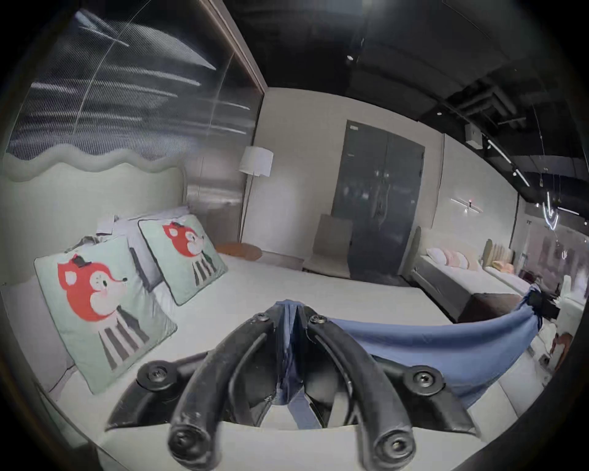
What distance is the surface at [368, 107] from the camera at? About 2.160 metres.
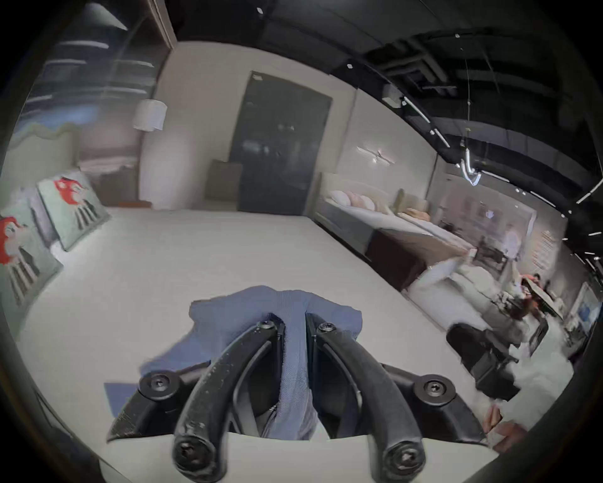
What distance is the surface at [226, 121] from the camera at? About 2.006 metres.
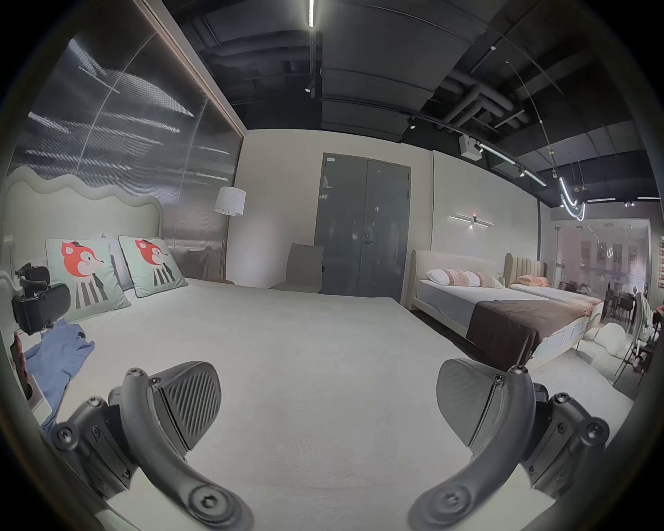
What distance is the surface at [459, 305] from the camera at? About 1.713 metres.
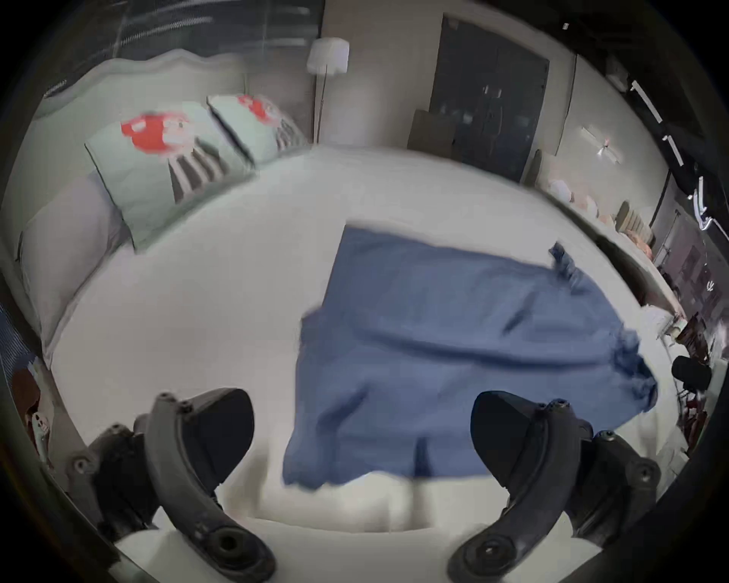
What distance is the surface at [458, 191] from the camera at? About 0.600 metres.
